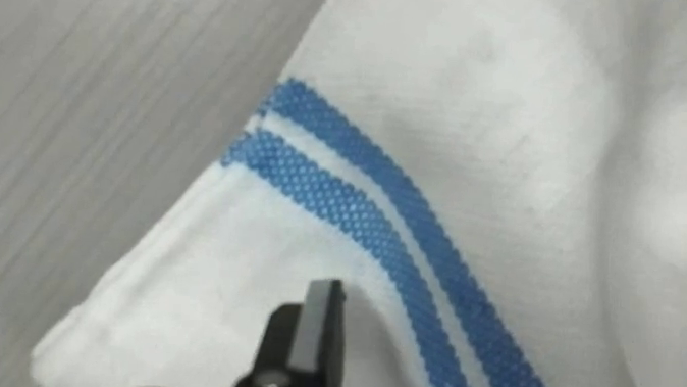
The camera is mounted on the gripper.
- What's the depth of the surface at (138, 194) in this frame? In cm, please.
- 18.7 centimeters
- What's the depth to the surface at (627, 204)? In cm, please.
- 15.7 centimeters
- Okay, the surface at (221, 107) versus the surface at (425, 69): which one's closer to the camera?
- the surface at (425, 69)
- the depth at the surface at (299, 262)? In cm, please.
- 16.7 centimeters
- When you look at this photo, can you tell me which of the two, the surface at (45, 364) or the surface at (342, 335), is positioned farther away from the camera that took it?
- the surface at (45, 364)
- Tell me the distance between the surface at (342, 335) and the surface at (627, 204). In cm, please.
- 6.7 centimeters
